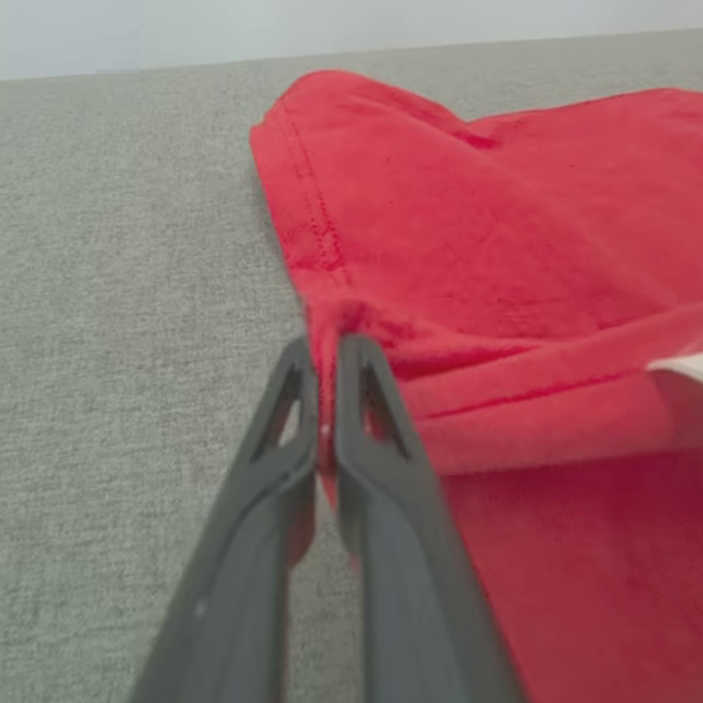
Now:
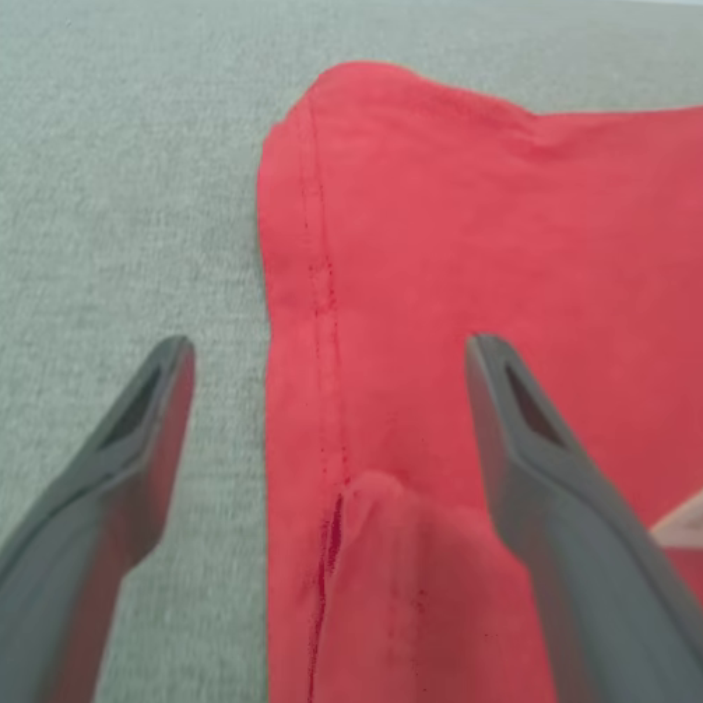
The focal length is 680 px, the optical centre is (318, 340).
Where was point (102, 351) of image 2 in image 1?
out of view
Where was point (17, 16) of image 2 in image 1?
out of view
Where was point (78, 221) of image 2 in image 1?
out of view
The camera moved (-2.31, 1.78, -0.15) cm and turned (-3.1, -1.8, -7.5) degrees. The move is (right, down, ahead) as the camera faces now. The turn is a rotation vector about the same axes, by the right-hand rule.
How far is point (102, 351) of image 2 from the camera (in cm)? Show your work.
Match in image 1: out of view, so can't triangulate
Depth by eye ≈ 17.1 cm
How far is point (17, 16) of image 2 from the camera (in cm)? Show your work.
Match in image 1: out of view, so can't triangulate
Depth by eye ≈ 31.9 cm
